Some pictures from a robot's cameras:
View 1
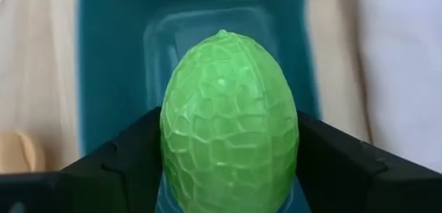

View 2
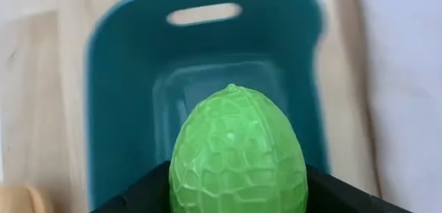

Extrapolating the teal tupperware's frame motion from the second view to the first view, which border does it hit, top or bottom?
top
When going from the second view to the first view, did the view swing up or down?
down
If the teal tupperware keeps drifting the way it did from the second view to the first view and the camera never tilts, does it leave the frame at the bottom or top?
top
